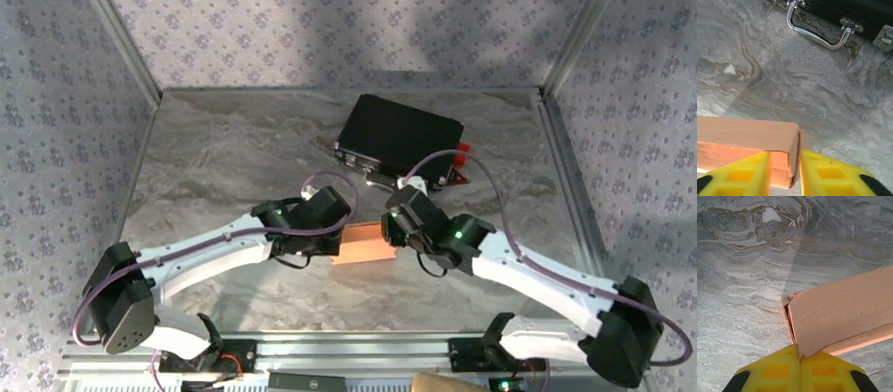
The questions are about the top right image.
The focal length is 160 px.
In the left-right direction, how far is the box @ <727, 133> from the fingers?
44mm to the left
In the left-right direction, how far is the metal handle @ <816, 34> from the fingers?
49mm to the right
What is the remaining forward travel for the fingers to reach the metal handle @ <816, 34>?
about 197mm
